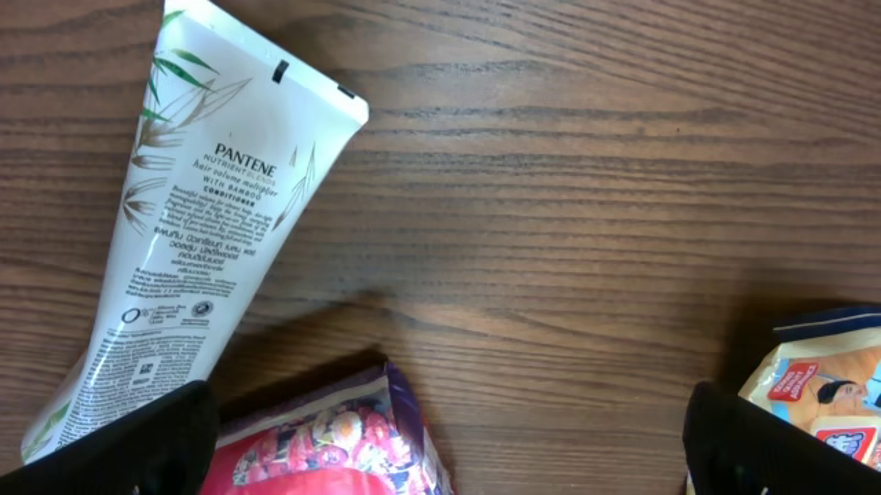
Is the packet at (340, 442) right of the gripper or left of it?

left

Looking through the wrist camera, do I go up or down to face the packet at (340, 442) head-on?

down

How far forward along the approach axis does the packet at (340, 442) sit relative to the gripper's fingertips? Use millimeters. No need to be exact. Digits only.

56

